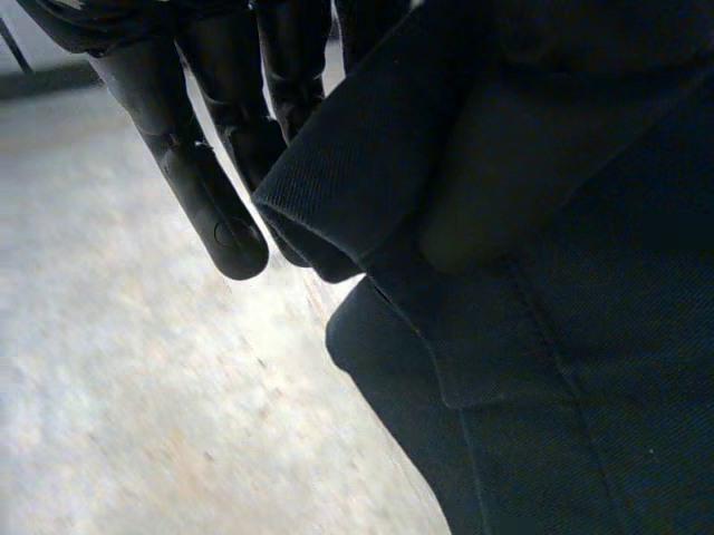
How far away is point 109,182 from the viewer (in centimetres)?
97.6

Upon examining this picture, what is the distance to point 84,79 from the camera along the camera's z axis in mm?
1178

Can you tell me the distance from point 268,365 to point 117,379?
0.250 metres

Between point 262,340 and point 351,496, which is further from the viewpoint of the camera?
point 262,340

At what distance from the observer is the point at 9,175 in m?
0.965

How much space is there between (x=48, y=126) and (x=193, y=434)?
87.3 cm

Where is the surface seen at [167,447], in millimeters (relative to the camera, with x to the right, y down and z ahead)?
(-296, 275, 677)

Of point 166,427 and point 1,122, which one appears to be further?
point 1,122

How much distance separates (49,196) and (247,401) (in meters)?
0.649

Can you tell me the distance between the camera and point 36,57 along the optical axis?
3.781 ft

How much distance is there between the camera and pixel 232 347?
780 mm

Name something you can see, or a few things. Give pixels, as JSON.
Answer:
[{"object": "garment", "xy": [558, 390]}]

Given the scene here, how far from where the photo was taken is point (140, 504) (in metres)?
0.630

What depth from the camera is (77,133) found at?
1058mm

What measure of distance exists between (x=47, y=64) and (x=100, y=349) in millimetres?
891

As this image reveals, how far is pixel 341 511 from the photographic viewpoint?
0.647m

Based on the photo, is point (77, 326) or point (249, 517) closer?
point (249, 517)

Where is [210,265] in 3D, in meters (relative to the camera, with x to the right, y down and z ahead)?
(-0.295, -0.011, 0.873)
